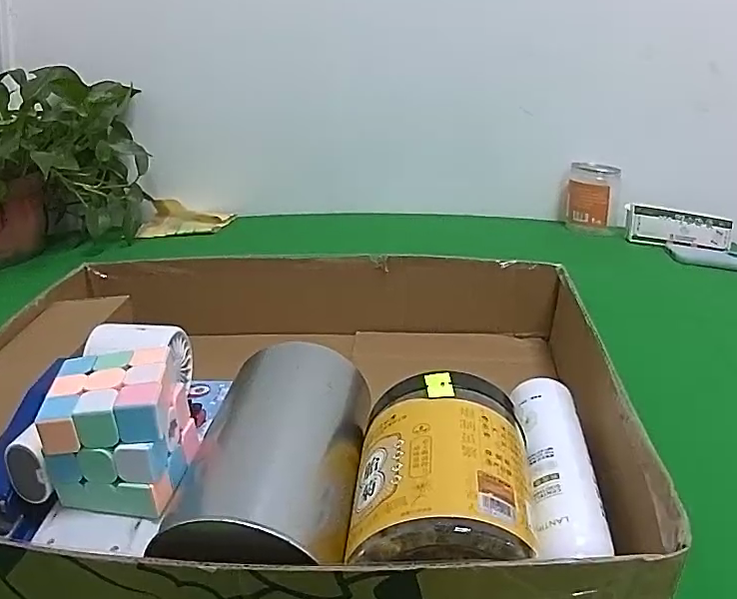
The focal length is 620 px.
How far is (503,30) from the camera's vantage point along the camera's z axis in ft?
3.122

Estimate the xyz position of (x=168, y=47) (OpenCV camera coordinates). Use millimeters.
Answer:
(-353, -471, 1022)

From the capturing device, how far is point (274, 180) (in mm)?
1095

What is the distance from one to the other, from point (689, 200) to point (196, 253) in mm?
830

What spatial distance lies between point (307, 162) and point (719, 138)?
2.368ft

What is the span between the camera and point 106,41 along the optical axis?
1.023 meters

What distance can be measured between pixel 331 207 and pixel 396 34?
328 mm

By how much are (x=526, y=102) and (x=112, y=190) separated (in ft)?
2.319

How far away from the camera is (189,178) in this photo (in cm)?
111.0

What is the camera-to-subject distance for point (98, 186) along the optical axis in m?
0.995

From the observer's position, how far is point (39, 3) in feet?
3.265

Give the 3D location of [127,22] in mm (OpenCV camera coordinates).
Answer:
(-432, -531, 1007)

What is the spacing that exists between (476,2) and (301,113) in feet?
1.148

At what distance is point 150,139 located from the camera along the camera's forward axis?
109.1 centimetres

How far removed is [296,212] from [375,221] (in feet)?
0.518

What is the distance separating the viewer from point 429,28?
96.8 centimetres

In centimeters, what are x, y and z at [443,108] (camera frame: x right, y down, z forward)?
(12.2, -32.7, 101.5)

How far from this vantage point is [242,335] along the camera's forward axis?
1.885 feet
